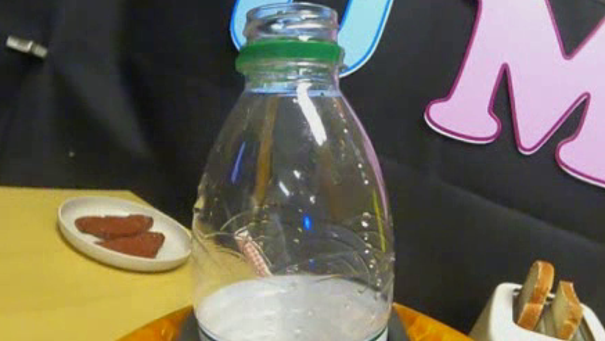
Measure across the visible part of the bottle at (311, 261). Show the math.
True size ≈ 5.3 cm
Edge pixels: (191, 261), (392, 261)
Size in the image = 392 - 191 = 201 px
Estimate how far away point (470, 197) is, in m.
0.604
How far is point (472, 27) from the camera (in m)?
0.641
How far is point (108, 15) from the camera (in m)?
1.039
